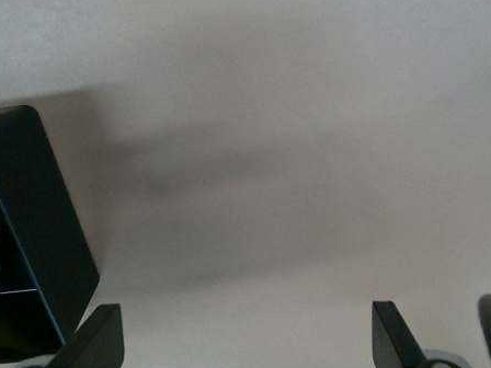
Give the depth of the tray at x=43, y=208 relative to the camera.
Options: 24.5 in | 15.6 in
15.6 in
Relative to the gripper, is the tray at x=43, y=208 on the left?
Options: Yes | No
Yes
